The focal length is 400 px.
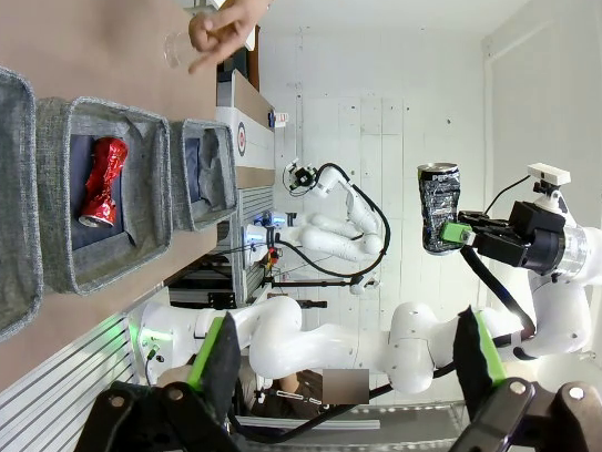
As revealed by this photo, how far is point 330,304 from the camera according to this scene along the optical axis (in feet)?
12.778

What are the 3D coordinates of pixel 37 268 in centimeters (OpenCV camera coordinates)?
(-24.6, 4.0, 31.7)

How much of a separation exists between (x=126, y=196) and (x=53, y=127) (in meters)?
0.278

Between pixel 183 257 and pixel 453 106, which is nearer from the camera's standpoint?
pixel 183 257

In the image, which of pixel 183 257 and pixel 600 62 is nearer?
pixel 183 257

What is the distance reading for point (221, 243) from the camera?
2127 mm

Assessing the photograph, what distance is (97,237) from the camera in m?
0.544

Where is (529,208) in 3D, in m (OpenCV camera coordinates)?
(0.303, -0.022, 0.474)

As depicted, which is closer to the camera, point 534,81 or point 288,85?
point 534,81

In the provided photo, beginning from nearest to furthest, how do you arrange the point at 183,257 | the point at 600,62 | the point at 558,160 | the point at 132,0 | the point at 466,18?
the point at 132,0 → the point at 183,257 → the point at 600,62 → the point at 558,160 → the point at 466,18

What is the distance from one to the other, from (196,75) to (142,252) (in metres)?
0.526

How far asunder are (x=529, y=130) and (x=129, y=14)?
2.980 m

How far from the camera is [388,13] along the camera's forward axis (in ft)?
10.045

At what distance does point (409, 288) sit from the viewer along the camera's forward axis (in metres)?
3.800

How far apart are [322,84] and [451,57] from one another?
50.47 inches

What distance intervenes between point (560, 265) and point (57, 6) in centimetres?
75.6

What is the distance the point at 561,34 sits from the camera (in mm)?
2076

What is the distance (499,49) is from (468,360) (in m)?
3.763

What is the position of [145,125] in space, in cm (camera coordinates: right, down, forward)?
(-25.6, -16.3, 61.2)

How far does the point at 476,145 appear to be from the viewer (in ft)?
11.578

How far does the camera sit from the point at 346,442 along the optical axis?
3631 millimetres

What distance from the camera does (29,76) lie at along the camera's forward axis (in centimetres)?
37.5

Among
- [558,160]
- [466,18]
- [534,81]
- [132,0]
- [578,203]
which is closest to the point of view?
[132,0]
